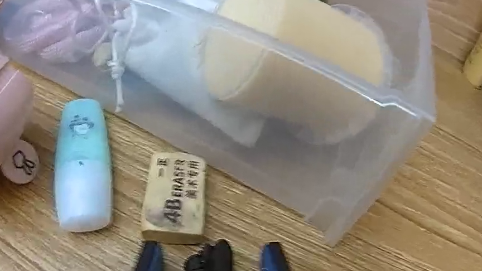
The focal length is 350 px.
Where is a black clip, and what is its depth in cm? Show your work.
Location: (211, 264)
Edges: (184, 262), (234, 262)
Apparent span = 234 - 184 = 50 px
Real span ~ 1.9 cm
Depth = focal length * real span / apparent span = 350 * 1.9 / 50 = 13.3 cm
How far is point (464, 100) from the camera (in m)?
0.244
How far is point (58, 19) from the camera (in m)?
0.142
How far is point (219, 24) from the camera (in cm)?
10.1
